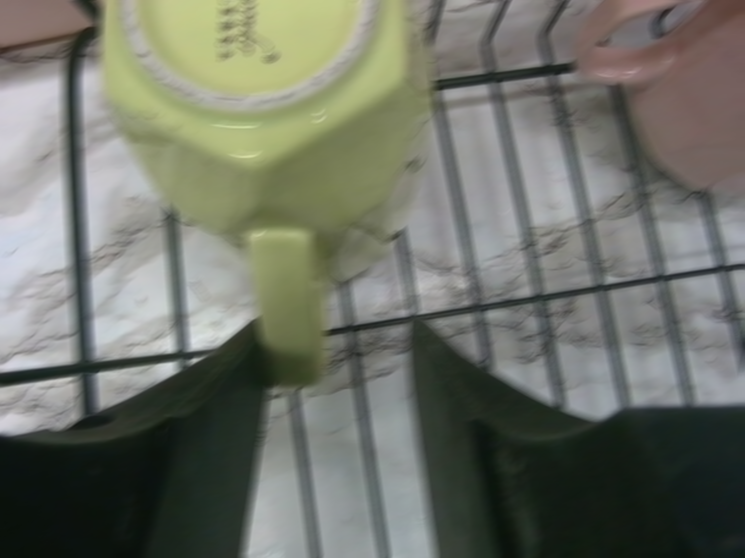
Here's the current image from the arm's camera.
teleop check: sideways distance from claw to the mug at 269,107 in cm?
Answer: Left 0.9 cm
